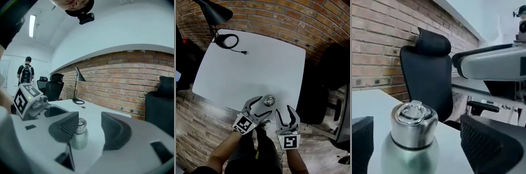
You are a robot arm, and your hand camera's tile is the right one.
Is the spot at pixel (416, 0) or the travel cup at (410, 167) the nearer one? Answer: The travel cup at (410, 167).
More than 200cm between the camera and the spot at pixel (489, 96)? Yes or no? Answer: No.
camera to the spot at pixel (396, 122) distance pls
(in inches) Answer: 4.0in.
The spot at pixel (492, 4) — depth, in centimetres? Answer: 173.4cm.
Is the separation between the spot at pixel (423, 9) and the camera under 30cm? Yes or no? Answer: No.
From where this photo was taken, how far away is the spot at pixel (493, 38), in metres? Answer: 1.950m.
